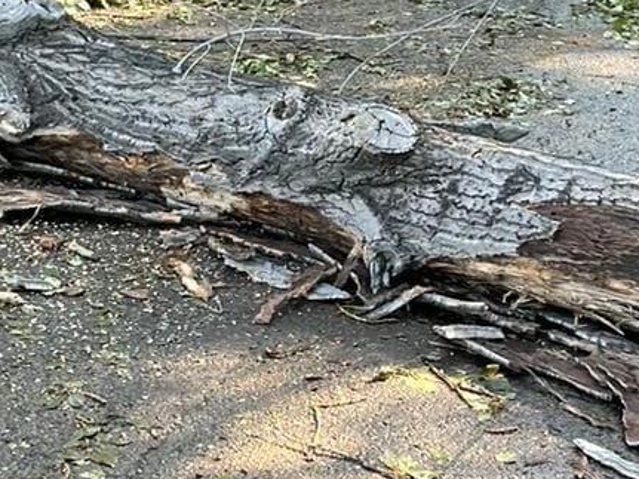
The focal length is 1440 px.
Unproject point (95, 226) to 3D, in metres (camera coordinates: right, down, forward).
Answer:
(-0.68, -0.04, 4.36)

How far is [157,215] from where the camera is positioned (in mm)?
4298

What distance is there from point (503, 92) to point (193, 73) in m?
1.76

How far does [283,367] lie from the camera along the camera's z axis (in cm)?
366

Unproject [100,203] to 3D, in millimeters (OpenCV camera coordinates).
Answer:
(-673, -108, 4380)

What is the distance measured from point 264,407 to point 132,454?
0.39 metres

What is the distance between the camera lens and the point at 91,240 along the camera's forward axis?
4.26 metres

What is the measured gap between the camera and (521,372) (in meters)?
3.68

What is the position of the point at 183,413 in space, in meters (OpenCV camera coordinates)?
(-0.32, 0.41, 3.41)

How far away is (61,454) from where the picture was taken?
319cm

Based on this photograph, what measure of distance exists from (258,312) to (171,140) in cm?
73

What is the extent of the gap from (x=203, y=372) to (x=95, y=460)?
1.59 ft

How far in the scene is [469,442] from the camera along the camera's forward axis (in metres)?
3.38

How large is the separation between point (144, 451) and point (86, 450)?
0.13 metres

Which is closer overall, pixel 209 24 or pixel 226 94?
pixel 226 94

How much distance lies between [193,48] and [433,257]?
2514 mm

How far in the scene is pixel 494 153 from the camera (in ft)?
13.1

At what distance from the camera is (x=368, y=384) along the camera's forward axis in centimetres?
359

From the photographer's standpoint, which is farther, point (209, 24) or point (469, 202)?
point (209, 24)

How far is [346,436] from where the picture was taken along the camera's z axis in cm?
337
